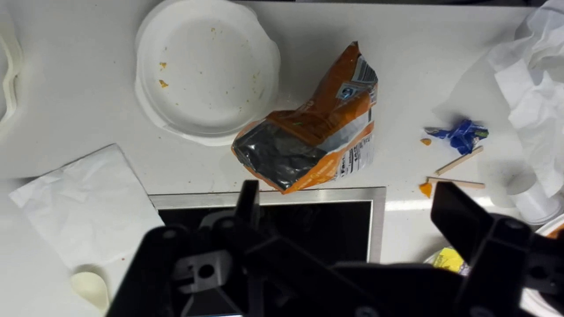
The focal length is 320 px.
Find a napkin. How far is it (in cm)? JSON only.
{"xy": [90, 211], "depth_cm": 36.2}
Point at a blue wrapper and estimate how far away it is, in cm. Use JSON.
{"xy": [465, 135], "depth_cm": 37.8}
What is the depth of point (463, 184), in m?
0.401
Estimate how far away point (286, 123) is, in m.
0.246
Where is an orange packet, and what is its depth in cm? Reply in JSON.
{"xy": [326, 123], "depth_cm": 23.9}
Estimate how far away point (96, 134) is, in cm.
34.1
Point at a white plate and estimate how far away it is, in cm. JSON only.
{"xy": [207, 66], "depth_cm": 33.3}
